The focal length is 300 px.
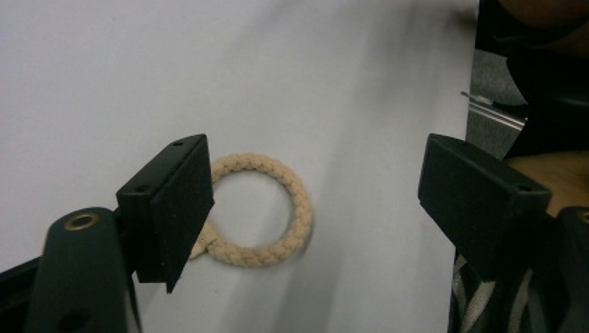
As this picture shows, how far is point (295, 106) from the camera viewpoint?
183 mm

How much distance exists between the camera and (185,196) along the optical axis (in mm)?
82

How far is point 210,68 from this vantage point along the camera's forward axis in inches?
7.44

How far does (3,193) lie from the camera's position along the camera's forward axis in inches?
5.26

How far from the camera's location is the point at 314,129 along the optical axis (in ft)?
0.58

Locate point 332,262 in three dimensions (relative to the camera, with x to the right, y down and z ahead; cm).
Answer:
(1.7, 4.4, 13.8)

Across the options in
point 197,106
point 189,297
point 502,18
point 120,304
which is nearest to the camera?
point 120,304

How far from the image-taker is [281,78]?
0.633ft

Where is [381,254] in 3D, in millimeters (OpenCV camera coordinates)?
(41, 42, 143)

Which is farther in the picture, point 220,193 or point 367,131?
point 367,131

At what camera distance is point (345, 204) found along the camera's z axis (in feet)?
0.51

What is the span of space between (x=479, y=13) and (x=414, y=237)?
25.0cm

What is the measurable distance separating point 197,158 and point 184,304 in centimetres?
6.8

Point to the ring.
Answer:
[260, 208]

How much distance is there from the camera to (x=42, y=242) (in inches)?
4.95

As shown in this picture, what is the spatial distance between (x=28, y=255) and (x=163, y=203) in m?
0.10

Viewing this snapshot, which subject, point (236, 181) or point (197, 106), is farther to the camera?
point (197, 106)

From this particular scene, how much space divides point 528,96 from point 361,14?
15.8 centimetres
